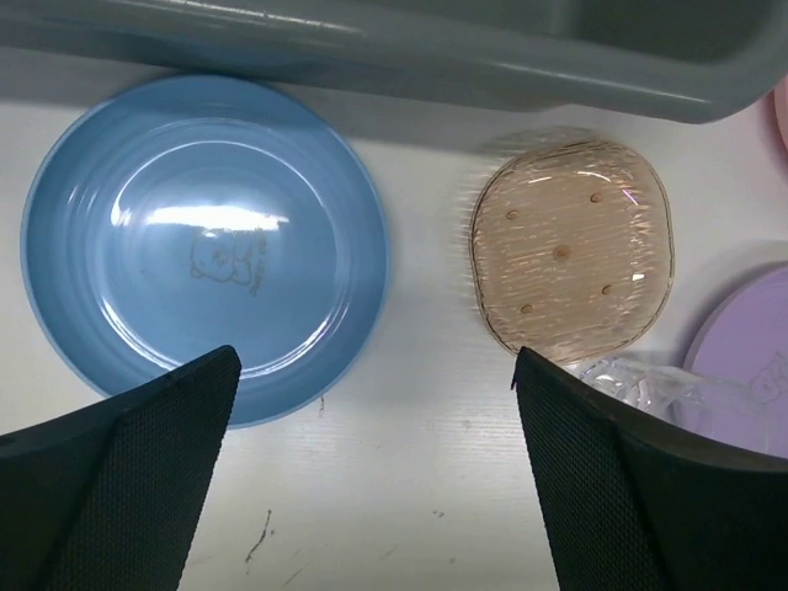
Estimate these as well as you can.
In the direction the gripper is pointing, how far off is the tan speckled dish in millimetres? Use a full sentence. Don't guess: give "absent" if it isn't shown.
The forward distance from the fingertips along the gripper's axis to the tan speckled dish is 158 mm.
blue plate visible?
yes
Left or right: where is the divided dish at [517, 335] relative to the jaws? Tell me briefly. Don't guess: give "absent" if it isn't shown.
absent
